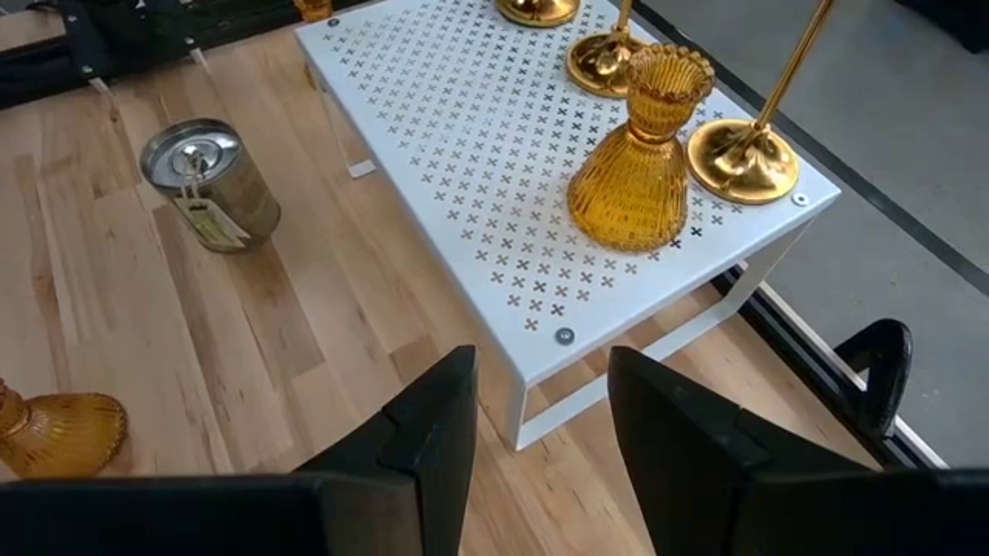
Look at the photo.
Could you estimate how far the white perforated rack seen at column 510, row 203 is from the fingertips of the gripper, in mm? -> roughly 194 mm
